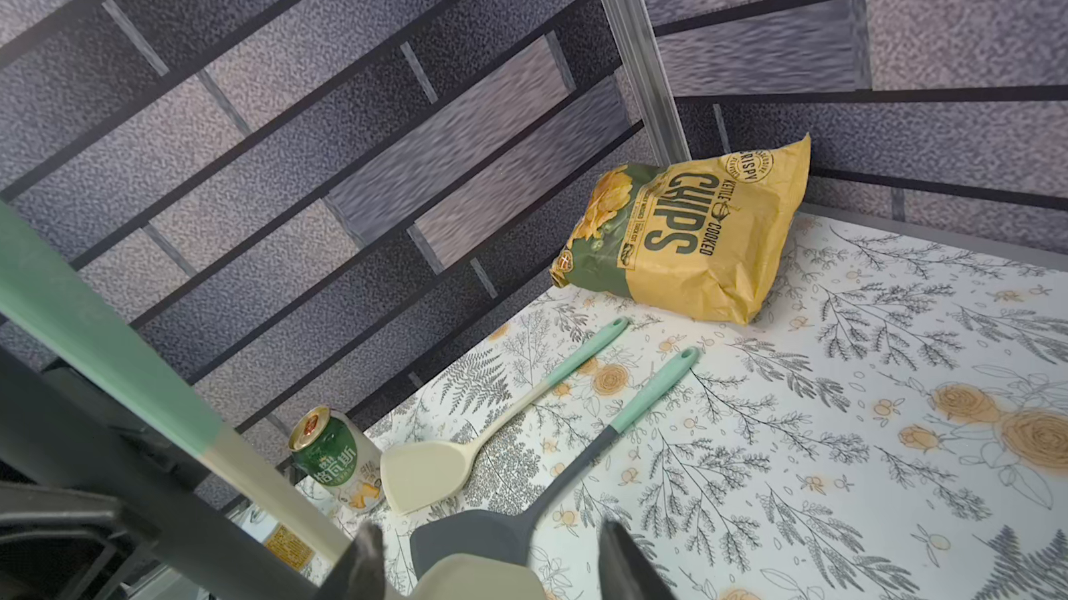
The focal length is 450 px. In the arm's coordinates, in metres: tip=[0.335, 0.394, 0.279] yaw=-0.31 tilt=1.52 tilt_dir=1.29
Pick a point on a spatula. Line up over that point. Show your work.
Spatula: at (422, 470)
Where the gripper would land: below the picture
Gap right in the picture: about -0.202 m
Gap up in the picture: about 0.268 m
Picture right, in the arm's axes = (cos(yaw), sin(yaw)) = (cos(-0.31), sin(-0.31)) = (0.952, -0.305)
Picture up, in the arm's axes = (-sin(yaw), cos(yaw)) = (0.305, 0.952)
Move = gap right * picture right + gap up * picture up = -0.202 * (0.952, -0.305) + 0.268 * (0.305, 0.952) = (-0.111, 0.317) m
Target = tip + move = (0.335, 0.394) + (-0.111, 0.317) = (0.224, 0.711) m
Length of the move = sqrt((-0.111)^2 + 0.317^2) = 0.336 m
Already lined up (within 0.02 m)? 0.336 >= 0.02, so no
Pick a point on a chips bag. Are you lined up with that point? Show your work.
Chips bag: at (676, 239)
Where the gripper would land: below the picture
Gap right in the picture: about 0.126 m
Gap up in the picture: about 0.371 m
Picture right, in the arm's axes = (cos(yaw), sin(yaw)) = (cos(-0.31), sin(-0.31)) = (0.952, -0.305)
Picture up, in the arm's axes = (-sin(yaw), cos(yaw)) = (0.305, 0.952)
Move = gap right * picture right + gap up * picture up = 0.126 * (0.952, -0.305) + 0.371 * (0.305, 0.952) = (0.233, 0.315) m
Target = tip + move = (0.335, 0.394) + (0.233, 0.315) = (0.568, 0.709) m
Length of the move = sqrt(0.233^2 + 0.315^2) = 0.392 m
Lined up (within 0.02 m)? 0.392 >= 0.02, so no
